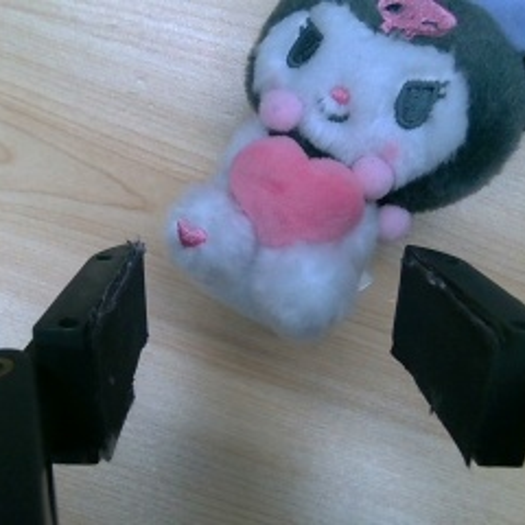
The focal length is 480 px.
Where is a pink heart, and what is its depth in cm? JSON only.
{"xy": [296, 191], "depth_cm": 10.7}
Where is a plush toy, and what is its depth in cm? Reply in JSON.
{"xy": [403, 86], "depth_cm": 11.0}
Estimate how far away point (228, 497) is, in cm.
15.4
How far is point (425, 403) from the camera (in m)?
0.15
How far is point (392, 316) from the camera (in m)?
0.15
